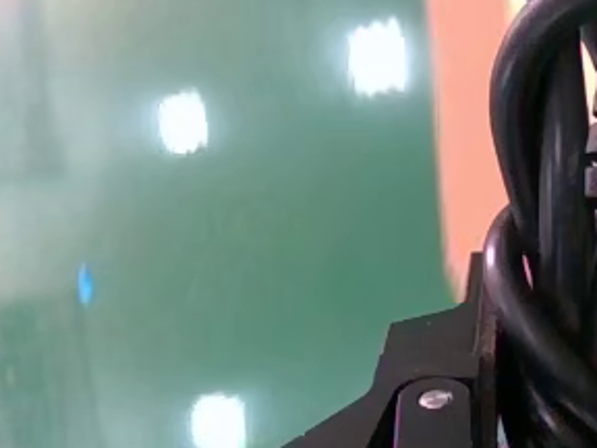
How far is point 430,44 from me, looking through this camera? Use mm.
504mm
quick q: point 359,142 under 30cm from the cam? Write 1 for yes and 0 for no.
0
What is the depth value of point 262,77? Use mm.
625mm
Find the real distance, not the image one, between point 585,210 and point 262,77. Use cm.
50cm
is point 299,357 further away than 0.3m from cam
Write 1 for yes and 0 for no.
1
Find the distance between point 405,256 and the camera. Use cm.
54cm
